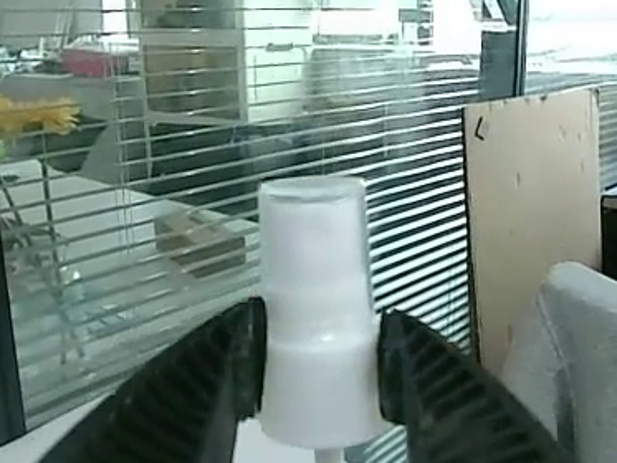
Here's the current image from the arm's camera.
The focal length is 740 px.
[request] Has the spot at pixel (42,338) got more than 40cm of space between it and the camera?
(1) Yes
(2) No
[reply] 1
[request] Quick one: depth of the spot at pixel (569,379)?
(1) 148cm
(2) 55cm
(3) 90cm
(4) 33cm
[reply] 2
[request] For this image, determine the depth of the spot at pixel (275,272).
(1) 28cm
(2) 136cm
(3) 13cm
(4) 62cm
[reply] 3
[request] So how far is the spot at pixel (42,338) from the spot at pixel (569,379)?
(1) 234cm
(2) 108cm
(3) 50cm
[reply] 3
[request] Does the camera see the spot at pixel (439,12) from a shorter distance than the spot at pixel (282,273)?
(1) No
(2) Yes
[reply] 1
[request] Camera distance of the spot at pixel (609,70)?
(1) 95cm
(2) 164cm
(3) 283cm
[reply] 2
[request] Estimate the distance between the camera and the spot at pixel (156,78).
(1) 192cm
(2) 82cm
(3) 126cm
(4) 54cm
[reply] 2
